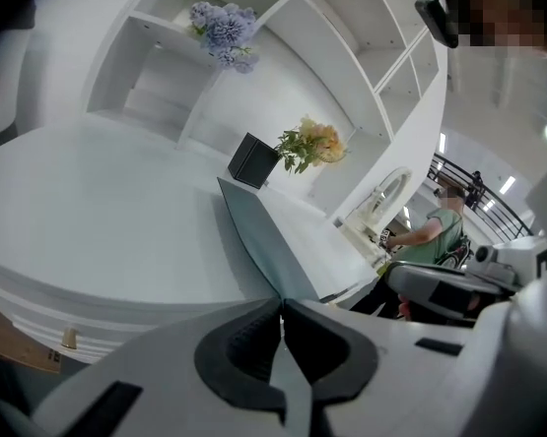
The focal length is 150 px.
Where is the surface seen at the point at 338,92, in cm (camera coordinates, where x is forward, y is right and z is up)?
(52.3, 28.3, 57.5)

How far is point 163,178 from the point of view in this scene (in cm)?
20.8

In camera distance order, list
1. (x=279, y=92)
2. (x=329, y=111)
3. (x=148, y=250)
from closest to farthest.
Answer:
(x=148, y=250), (x=279, y=92), (x=329, y=111)

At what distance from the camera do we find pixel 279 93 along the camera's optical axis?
514mm

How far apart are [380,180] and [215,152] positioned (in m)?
1.395

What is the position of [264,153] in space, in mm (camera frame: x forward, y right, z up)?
(369, -24, 170)

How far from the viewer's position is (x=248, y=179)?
403 mm

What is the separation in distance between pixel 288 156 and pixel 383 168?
121.5 centimetres

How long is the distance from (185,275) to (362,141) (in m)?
0.946

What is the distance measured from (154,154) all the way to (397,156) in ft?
5.366

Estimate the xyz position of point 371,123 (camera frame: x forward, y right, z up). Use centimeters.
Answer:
(57.2, 46.3, 46.8)

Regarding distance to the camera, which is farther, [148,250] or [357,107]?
[357,107]

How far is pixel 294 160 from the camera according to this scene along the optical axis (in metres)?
0.364

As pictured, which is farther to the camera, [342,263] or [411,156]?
[411,156]

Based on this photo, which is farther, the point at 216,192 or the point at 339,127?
the point at 339,127

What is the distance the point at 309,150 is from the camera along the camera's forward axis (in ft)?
1.099

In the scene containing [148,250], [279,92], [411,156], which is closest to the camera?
[148,250]

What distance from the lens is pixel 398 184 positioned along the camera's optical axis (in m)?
1.406

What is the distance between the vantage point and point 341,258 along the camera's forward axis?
38.9 centimetres

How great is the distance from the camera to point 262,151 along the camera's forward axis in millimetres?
365

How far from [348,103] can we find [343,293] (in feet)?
2.578

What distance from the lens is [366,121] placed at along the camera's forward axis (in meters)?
0.589

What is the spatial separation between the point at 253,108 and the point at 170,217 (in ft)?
1.875
